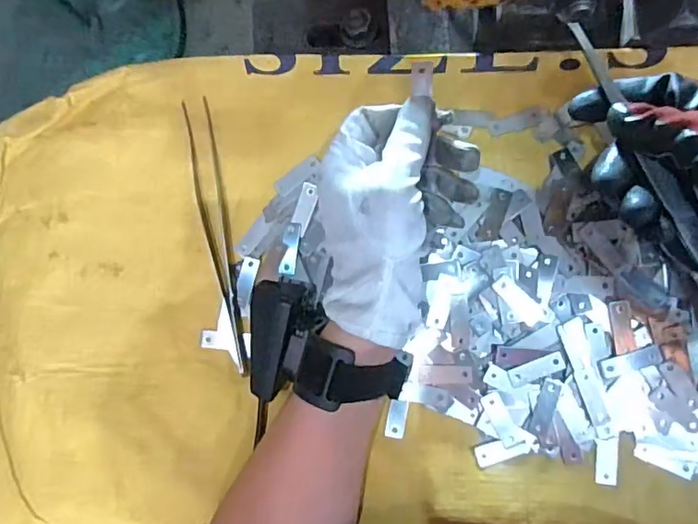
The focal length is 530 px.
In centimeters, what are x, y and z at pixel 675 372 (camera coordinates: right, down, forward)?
(20.2, 6.8, 32.5)

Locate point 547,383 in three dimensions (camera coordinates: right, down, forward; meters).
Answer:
(0.126, 0.077, 0.333)

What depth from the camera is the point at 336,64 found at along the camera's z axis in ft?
1.164

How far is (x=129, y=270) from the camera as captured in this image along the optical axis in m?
0.367

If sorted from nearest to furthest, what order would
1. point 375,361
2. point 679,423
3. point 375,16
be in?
point 375,361 < point 679,423 < point 375,16

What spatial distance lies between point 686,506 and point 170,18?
118.0 cm

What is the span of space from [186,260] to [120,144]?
0.092 metres

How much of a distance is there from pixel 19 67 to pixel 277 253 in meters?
0.993

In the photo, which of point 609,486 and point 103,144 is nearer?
point 609,486

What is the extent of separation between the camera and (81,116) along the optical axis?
1.194 ft

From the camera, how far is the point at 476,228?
344 millimetres

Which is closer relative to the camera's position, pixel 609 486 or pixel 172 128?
pixel 609 486

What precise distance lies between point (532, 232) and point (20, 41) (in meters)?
1.128

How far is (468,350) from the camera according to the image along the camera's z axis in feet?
1.111

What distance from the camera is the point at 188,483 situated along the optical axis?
0.356 metres

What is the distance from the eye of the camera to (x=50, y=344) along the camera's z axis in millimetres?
357

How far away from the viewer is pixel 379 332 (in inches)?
10.82

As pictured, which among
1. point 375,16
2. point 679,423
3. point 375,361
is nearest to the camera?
point 375,361

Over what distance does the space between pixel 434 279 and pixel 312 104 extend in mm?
145

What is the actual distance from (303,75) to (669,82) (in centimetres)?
22.1

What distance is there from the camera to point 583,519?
12.63 inches

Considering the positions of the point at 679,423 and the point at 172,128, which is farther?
the point at 172,128

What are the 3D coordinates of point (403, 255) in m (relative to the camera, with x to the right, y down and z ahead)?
(0.028, -0.004, 0.270)
